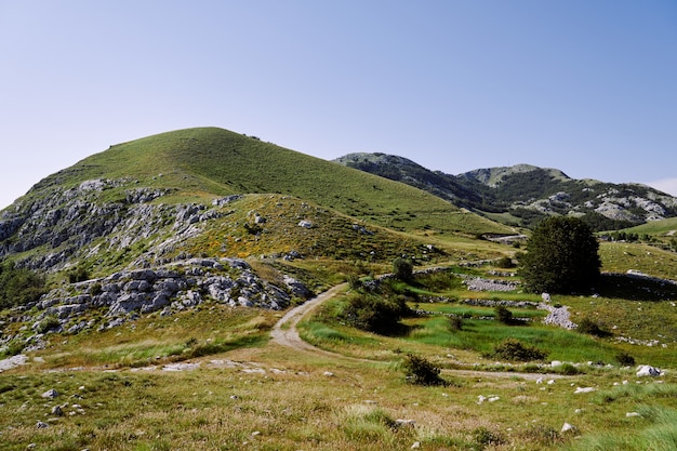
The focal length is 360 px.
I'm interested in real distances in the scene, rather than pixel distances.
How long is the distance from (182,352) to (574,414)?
2664cm

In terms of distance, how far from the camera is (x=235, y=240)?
2813 inches

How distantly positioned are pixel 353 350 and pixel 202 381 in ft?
45.4

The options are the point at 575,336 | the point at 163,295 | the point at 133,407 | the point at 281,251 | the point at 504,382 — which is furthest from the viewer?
the point at 281,251

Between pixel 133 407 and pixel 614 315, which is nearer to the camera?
pixel 133 407

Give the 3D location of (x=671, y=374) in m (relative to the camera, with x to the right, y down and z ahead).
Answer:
(16.40, 7.36, 17.66)

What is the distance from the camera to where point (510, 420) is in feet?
38.0

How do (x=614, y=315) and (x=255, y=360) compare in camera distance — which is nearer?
(x=255, y=360)

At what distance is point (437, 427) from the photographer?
1001cm

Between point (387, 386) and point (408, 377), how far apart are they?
146cm

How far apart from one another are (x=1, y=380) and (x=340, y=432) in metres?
17.3

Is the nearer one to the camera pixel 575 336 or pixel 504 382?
pixel 504 382

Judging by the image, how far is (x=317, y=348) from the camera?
3042 cm

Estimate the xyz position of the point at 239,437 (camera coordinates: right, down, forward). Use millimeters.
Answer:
(-2612, 5596, 9453)

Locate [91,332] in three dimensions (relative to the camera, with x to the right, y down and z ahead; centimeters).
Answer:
(-2279, 988, 3303)

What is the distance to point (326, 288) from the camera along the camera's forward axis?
1951 inches

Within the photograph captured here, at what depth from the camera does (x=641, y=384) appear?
1504 cm

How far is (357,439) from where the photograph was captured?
29.8 feet

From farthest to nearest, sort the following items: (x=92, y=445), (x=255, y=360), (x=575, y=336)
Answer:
(x=575, y=336)
(x=255, y=360)
(x=92, y=445)

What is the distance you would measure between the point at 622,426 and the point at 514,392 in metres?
6.96

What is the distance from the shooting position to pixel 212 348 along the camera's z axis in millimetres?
29516

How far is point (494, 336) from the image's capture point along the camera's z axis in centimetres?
3438

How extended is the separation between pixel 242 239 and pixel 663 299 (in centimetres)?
6340
